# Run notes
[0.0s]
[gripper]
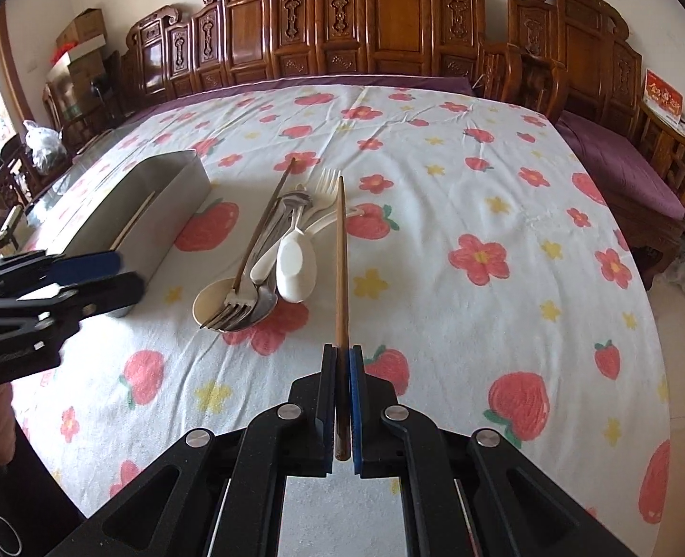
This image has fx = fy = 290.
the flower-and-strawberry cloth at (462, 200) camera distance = 28 cm.
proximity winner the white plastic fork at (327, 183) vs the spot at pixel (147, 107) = The white plastic fork at (327, 183).
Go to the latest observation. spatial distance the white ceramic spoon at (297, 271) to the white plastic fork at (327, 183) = 15 cm.
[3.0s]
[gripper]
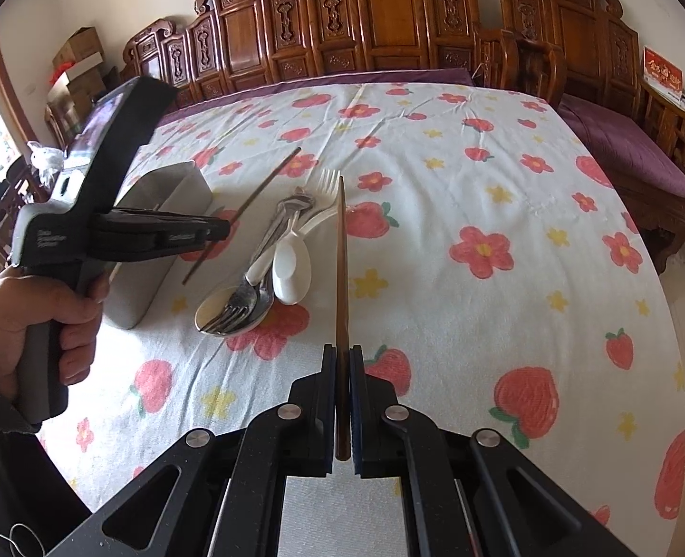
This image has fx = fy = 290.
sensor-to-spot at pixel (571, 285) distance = 19 cm.
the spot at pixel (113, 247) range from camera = 11 cm.
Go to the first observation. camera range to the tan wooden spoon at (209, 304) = 20 cm.
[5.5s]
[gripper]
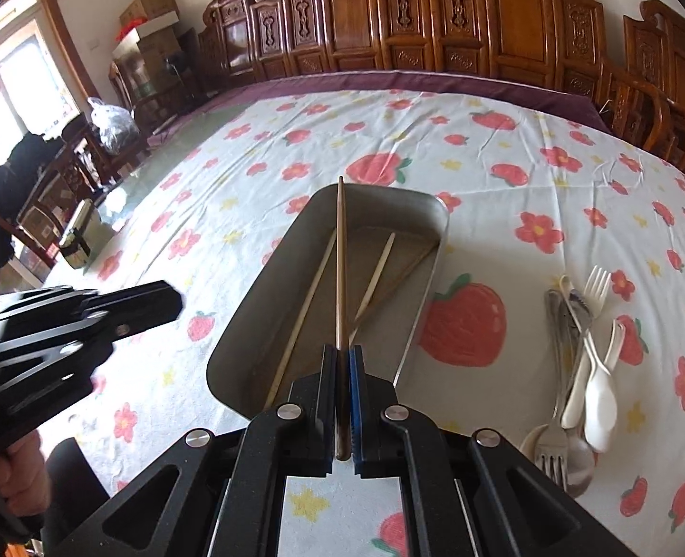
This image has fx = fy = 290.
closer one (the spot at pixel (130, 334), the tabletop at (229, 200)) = The spot at pixel (130, 334).
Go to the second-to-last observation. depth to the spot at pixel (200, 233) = 15 cm.
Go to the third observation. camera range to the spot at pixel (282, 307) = 25 cm.
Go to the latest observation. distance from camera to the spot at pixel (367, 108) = 48 cm.
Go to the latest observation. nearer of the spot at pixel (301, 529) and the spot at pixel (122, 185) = The spot at pixel (301, 529).
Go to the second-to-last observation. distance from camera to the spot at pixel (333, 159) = 34 cm.
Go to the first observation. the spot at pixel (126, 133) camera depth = 64 cm.
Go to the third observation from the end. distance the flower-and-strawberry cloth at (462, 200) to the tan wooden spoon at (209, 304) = 25 cm.
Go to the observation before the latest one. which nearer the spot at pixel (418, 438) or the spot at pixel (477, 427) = The spot at pixel (418, 438).
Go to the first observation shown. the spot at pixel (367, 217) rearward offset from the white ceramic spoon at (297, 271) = 7 cm.
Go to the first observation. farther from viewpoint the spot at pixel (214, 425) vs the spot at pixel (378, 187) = The spot at pixel (378, 187).
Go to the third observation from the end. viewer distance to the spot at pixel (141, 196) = 33 cm.
